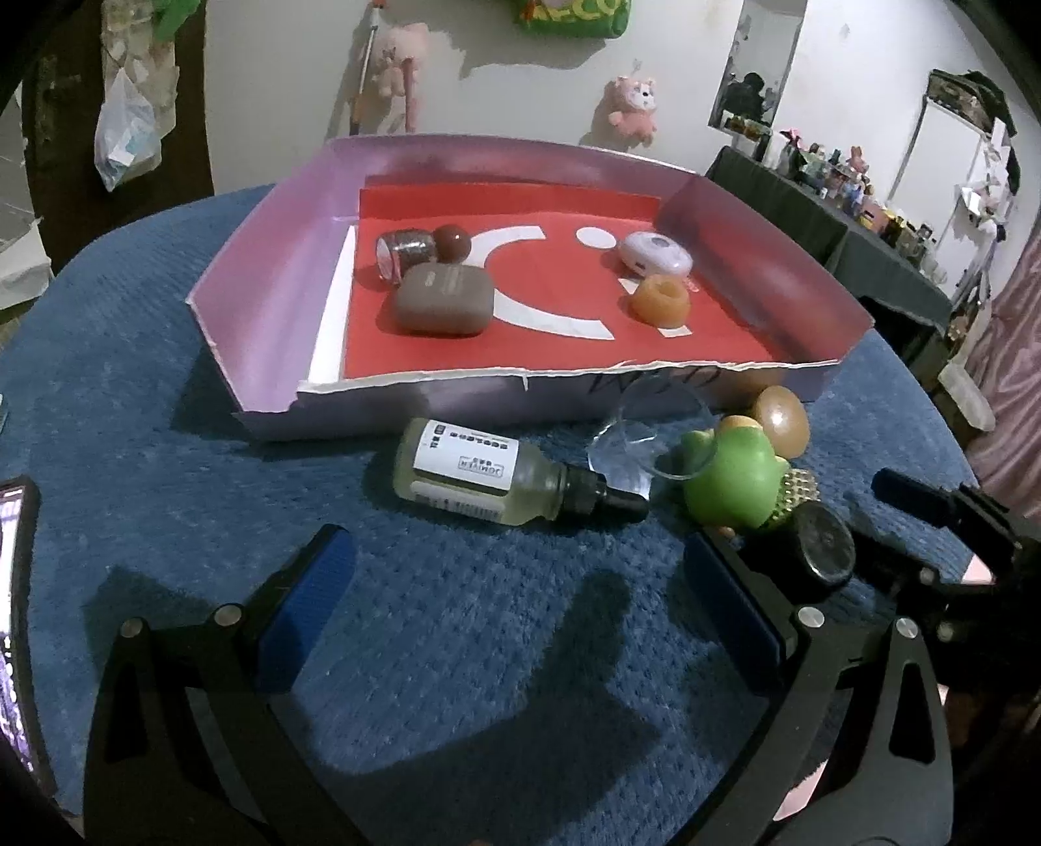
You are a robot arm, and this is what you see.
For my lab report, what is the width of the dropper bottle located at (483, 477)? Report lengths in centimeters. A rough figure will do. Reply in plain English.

The span of the dropper bottle located at (483, 477) from edge to edge is 3cm.

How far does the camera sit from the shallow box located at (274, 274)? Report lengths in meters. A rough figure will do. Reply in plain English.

The distance from the camera to the shallow box located at (274, 274) is 0.16m.

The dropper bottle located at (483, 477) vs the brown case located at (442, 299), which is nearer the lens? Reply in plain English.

Between the dropper bottle located at (483, 477) and the brown case located at (442, 299), the one closer to the camera is the dropper bottle.

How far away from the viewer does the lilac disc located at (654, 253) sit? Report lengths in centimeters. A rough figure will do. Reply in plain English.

The lilac disc located at (654, 253) has a depth from the camera of 24cm.

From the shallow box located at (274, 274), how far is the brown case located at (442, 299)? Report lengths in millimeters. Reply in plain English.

Going straight from the shallow box located at (274, 274) to the brown case located at (442, 299) covers 87mm.

